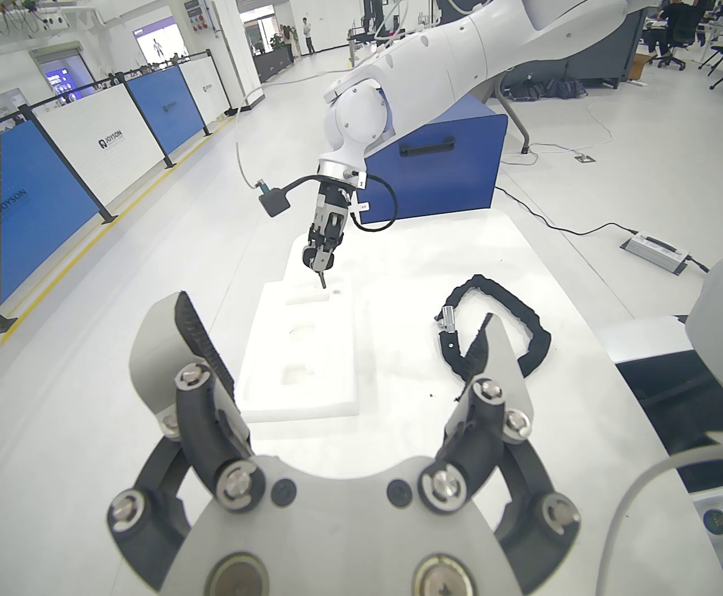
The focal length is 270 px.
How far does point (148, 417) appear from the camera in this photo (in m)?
1.19

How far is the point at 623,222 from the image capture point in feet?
4.88

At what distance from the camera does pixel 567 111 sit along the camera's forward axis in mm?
2756

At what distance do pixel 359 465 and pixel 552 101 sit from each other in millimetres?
4510

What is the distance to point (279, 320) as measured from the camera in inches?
21.40

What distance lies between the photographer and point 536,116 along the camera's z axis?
2774 millimetres

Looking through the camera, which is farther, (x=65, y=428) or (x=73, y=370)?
(x=73, y=370)

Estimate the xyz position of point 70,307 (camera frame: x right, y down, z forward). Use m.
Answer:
(-2.031, 0.036, 1.869)

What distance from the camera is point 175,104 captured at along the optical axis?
12.440 ft

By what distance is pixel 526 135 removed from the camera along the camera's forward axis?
7.153 ft

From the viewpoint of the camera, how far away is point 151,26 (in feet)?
13.93

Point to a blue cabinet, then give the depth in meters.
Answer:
(446, 165), 0.724 meters

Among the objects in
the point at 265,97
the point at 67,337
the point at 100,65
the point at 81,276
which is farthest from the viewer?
the point at 265,97

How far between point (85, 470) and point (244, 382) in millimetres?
1283

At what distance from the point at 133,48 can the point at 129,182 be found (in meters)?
3.47

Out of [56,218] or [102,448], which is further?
[56,218]

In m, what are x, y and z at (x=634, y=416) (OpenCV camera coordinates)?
(0.402, 0.158, 0.345)

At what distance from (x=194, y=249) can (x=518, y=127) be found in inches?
110.04
